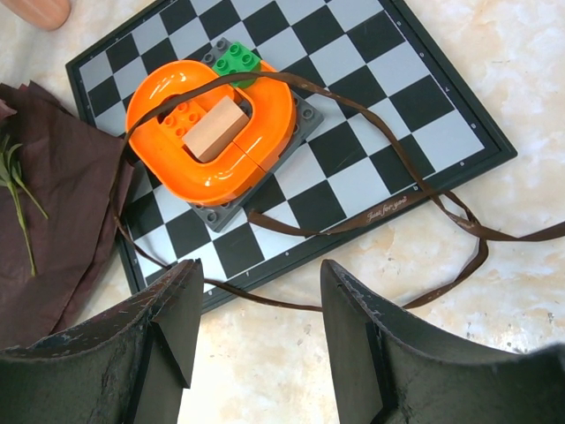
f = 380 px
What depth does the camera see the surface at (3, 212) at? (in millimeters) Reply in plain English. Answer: The camera is 412 millimetres from the surface at (3, 212).
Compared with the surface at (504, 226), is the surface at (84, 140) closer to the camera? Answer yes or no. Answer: no
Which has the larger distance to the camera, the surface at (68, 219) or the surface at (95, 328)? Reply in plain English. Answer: I'd go with the surface at (68, 219).
